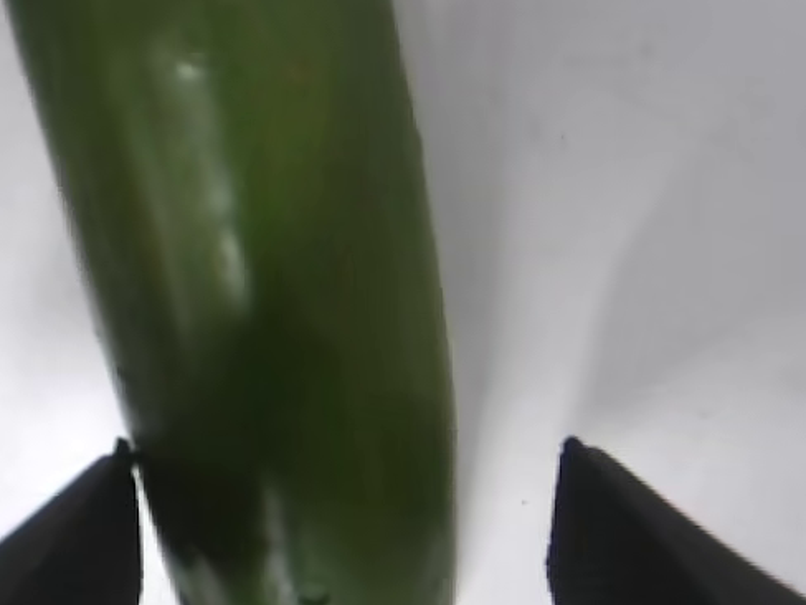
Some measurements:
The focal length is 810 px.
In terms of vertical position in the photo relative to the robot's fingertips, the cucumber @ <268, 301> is further up.
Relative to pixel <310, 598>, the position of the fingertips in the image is higher.
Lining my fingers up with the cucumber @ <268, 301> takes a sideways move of 0.4 inches left.
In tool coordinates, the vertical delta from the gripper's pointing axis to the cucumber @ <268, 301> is 1.5 inches up.
